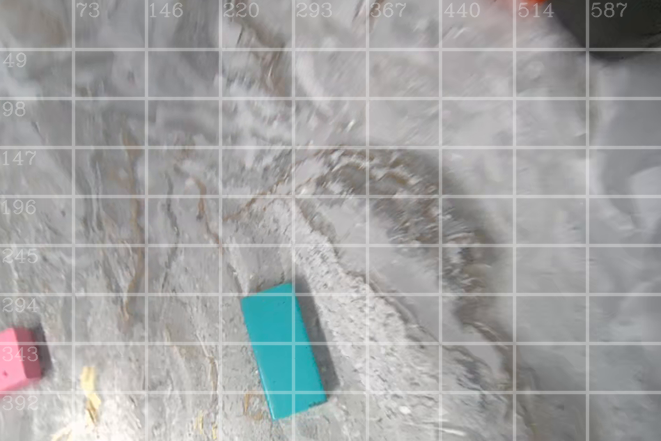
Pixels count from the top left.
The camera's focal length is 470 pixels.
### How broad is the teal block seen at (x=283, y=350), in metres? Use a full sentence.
The estimated width of the teal block seen at (x=283, y=350) is 0.030m.

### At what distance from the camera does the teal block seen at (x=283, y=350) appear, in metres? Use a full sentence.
The depth of the teal block seen at (x=283, y=350) is 0.235m.

